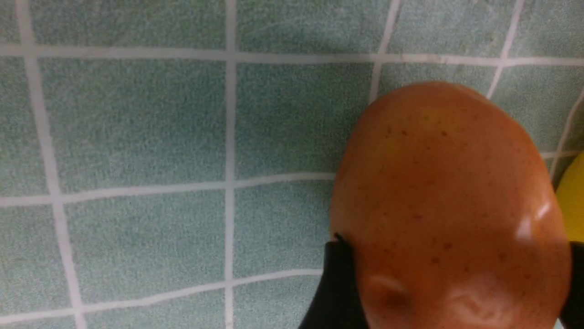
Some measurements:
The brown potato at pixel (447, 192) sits 104 millimeters from the camera.
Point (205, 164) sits 121 millimeters from the camera.
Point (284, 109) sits 122 millimeters from the camera.
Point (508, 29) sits 135 millimeters from the camera.
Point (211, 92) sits 113 millimeters from the camera.
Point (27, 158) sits 105 millimeters from the camera.
